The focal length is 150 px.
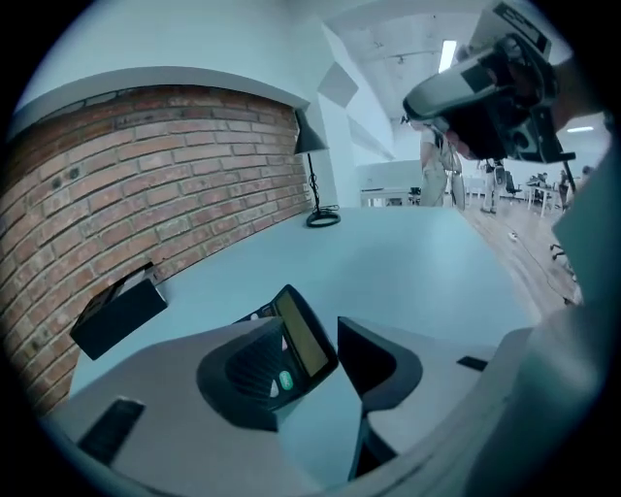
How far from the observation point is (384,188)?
1230 mm

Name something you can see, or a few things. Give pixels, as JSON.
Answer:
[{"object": "calculator", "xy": [304, 334]}]

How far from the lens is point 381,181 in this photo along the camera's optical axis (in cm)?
121.4

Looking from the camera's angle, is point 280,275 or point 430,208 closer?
point 280,275

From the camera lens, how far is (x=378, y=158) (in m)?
2.815

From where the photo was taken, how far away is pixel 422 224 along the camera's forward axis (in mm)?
387

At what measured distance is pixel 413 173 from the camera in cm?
102.7

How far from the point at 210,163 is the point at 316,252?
0.512 metres

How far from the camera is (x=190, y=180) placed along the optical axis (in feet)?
1.293

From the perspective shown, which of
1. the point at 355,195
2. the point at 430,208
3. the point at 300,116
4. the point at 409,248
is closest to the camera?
the point at 409,248

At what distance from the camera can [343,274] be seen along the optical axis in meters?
0.257

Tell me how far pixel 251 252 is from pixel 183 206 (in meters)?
0.292

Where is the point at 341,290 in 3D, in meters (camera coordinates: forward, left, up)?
(0.221, -0.049, -0.070)

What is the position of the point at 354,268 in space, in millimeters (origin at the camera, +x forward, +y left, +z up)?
(267, -84, -42)

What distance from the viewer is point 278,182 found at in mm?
717

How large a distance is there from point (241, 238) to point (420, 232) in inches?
25.25

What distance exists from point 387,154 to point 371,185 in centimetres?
328.2

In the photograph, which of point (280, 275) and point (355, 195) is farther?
point (355, 195)
